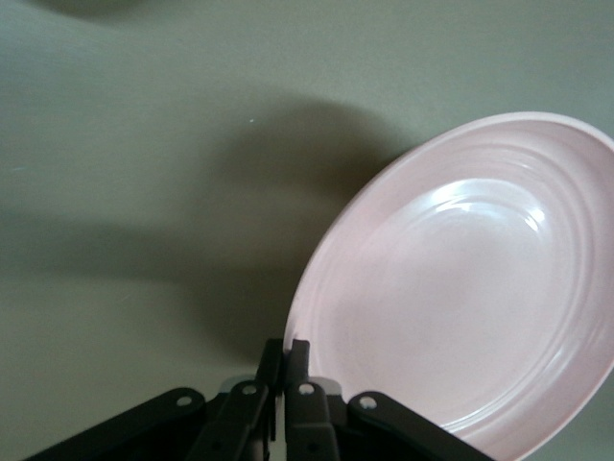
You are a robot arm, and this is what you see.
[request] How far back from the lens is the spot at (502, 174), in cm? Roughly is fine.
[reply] 16 cm
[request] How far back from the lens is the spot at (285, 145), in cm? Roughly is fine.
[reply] 24 cm
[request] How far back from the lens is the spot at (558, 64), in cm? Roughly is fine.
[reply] 27 cm
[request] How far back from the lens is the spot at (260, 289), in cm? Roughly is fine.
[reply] 27 cm
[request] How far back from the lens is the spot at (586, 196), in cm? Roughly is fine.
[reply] 17 cm
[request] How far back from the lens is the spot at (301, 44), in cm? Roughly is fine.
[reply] 22 cm
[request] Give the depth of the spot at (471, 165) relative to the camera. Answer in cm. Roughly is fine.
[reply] 16 cm
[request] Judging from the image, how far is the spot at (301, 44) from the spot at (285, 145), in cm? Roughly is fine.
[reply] 6 cm
